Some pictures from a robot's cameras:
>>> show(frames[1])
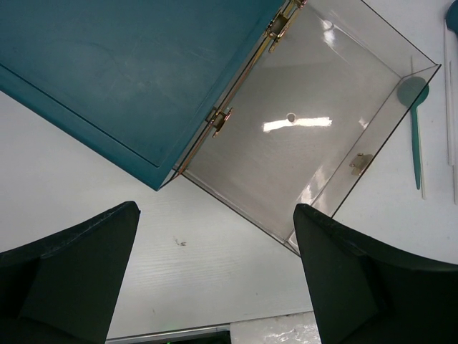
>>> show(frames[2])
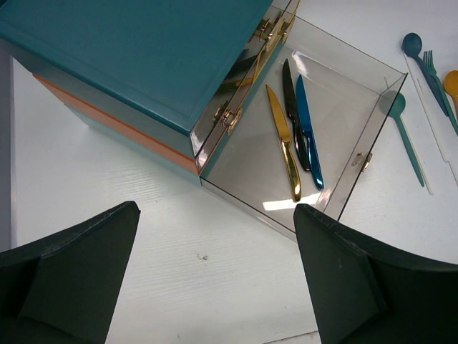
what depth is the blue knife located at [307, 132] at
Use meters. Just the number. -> 0.485
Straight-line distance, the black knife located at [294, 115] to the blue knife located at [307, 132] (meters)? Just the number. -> 0.041
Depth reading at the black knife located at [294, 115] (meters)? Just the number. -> 0.493
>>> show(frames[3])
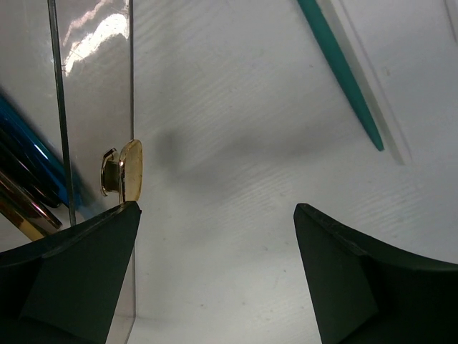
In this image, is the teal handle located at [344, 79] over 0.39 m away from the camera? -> No
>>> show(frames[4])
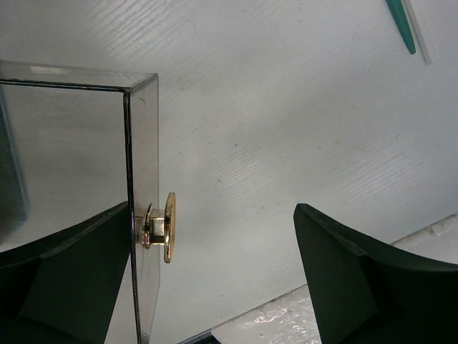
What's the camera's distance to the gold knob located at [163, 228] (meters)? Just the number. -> 0.162
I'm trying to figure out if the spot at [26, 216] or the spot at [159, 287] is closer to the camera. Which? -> spot at [26, 216]
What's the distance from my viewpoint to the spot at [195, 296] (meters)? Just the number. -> 0.336
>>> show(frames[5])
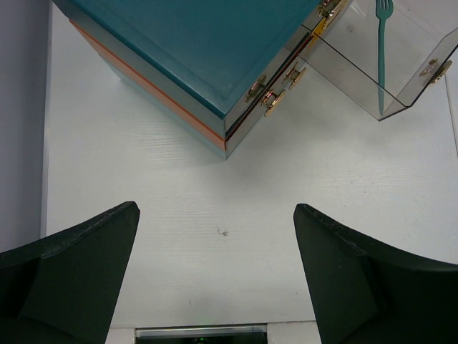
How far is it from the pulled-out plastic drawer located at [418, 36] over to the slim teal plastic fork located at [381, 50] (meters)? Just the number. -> 0.070
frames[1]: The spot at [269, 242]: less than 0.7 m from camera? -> Yes
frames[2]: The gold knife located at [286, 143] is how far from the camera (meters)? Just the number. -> 0.481
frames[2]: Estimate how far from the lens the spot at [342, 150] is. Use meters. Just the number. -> 0.486
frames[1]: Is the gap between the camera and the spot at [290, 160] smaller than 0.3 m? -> No
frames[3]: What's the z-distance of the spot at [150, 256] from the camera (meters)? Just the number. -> 0.218
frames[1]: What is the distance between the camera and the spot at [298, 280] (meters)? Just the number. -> 0.448
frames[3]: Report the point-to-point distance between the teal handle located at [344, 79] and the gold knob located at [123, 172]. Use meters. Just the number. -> 0.132
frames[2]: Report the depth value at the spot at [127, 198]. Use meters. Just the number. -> 0.457
